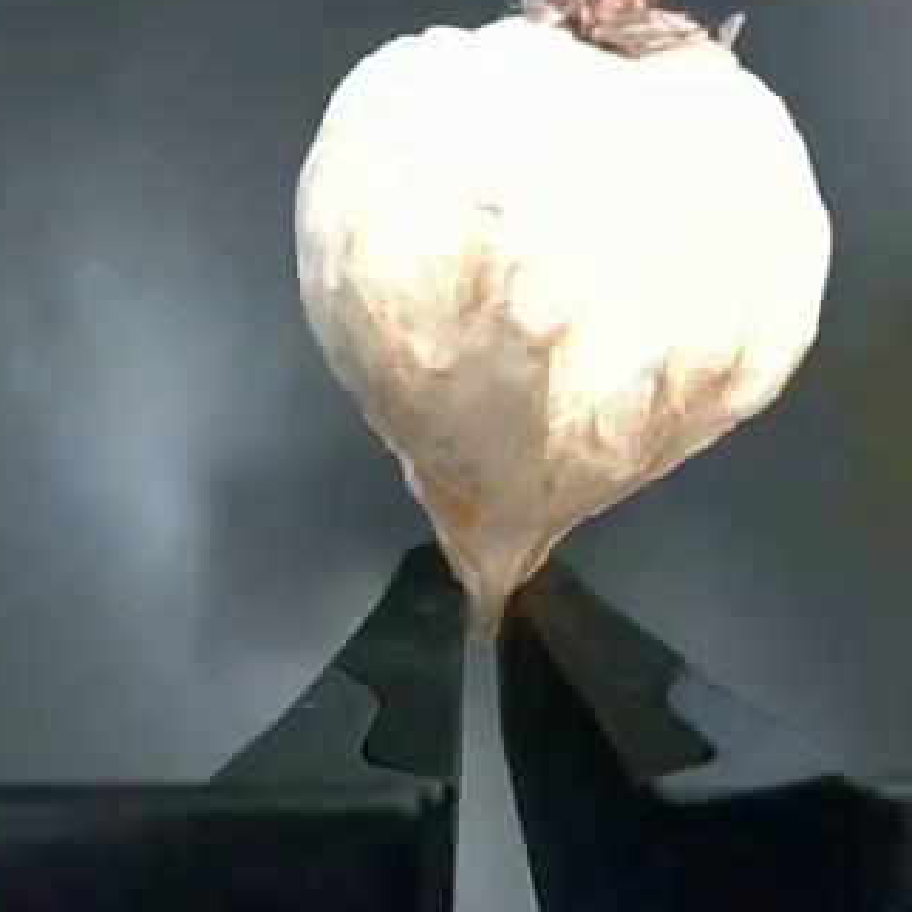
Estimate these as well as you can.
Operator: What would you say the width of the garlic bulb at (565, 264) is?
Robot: about 2.1 inches
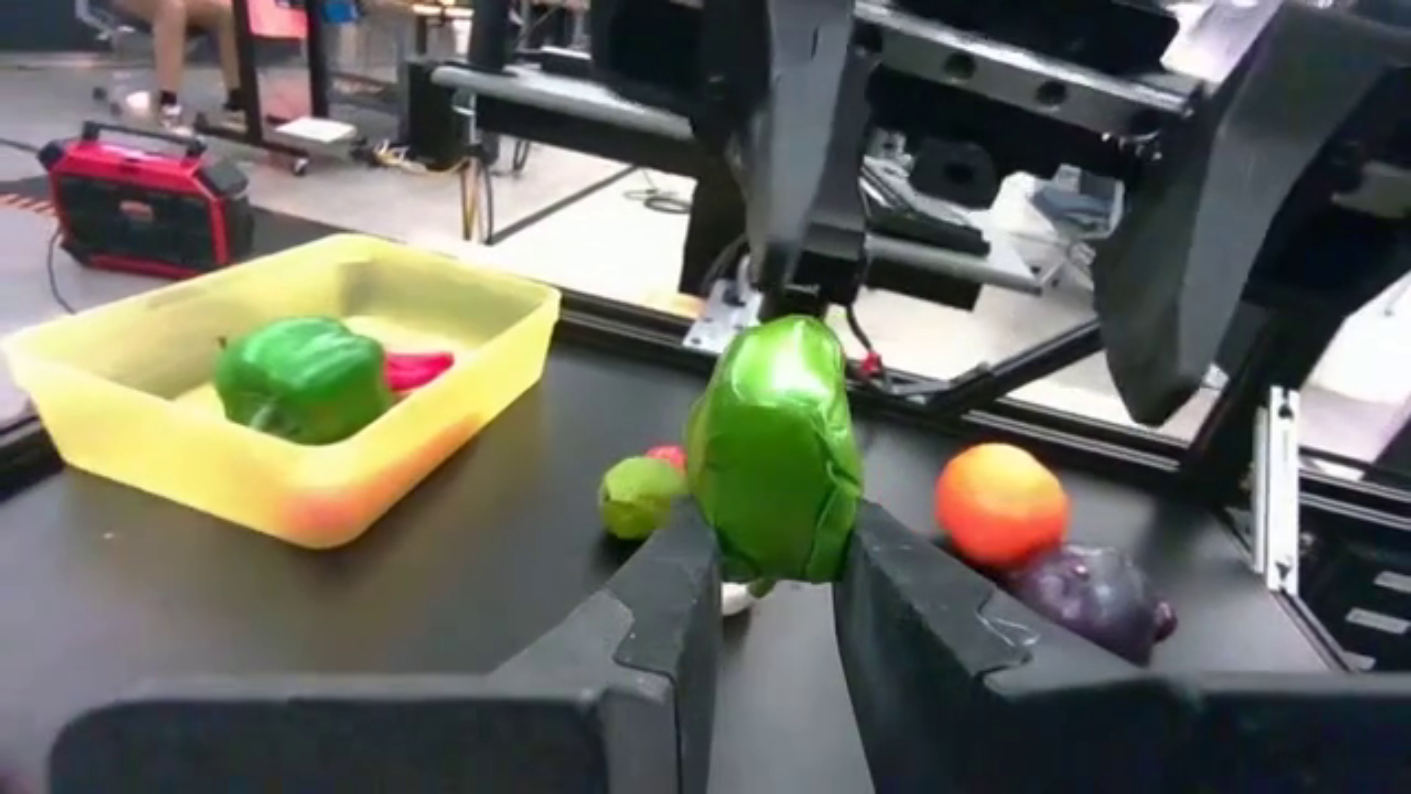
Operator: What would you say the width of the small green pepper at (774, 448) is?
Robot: about 0.8 inches
